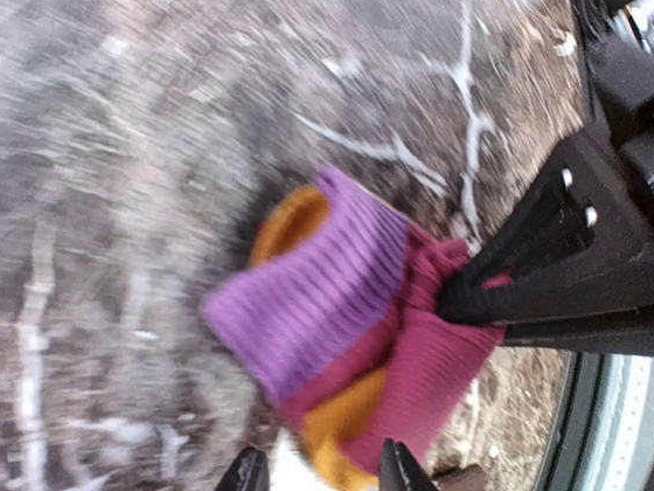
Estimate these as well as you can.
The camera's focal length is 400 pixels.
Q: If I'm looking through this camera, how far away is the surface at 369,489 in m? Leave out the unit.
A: 0.13
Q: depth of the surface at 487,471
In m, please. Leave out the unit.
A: 0.16
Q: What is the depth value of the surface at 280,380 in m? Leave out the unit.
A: 0.12
